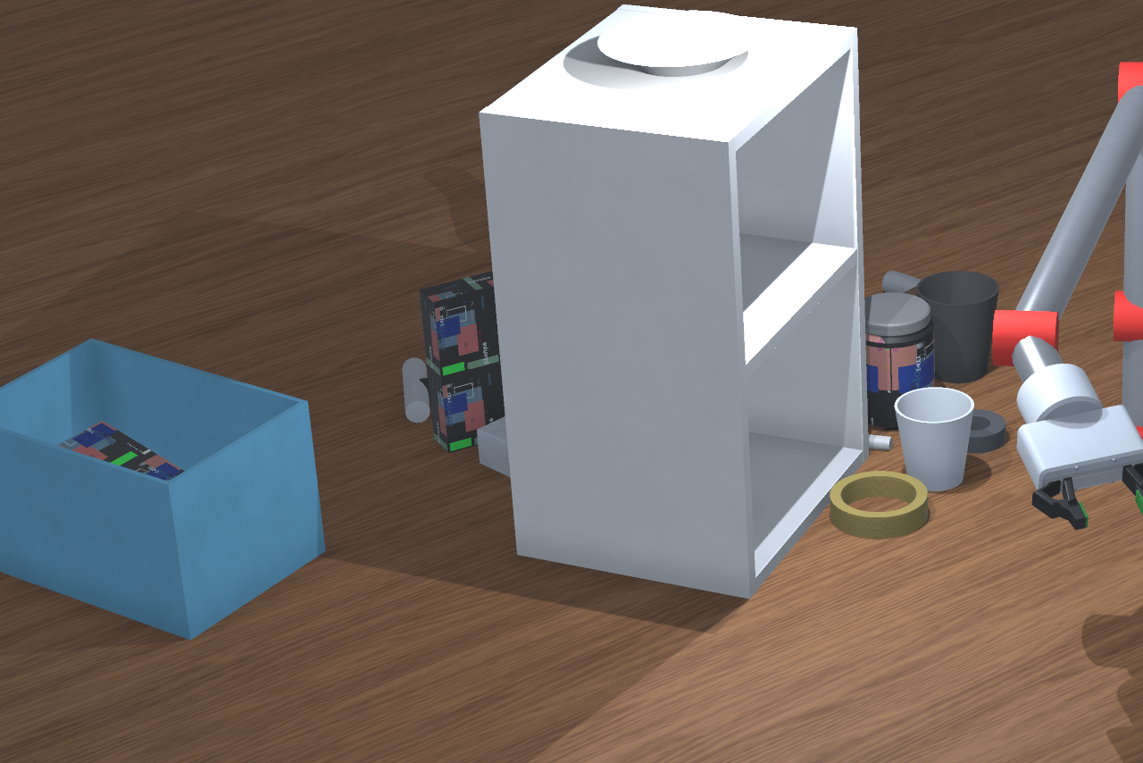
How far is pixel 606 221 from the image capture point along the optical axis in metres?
2.797

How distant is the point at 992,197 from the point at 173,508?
1315 millimetres

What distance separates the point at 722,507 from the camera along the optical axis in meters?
2.877

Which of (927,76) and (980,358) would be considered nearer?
(980,358)

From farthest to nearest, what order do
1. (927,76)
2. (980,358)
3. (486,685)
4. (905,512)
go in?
(927,76) → (980,358) → (905,512) → (486,685)

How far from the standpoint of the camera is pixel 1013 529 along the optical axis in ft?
9.831

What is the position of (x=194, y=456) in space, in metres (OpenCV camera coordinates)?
(-0.389, 0.077, 3.110)

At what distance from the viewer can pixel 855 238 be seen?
3.031 m

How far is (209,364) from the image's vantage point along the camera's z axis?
346.6 centimetres

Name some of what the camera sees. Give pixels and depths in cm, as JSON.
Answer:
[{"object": "jar", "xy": [896, 353], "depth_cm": 315.7}, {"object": "cup", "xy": [935, 435], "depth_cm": 303.8}]

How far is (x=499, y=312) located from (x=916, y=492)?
470 millimetres

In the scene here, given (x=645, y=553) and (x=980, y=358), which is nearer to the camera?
(x=645, y=553)

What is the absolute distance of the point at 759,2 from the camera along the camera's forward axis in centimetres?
445.6

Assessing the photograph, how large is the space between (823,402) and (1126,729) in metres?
0.595

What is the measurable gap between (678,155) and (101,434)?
2.281 feet

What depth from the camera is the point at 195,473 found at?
286.3 centimetres

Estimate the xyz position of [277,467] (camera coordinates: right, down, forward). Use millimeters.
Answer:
(-289, 85, 2961)

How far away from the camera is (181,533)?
9.405ft
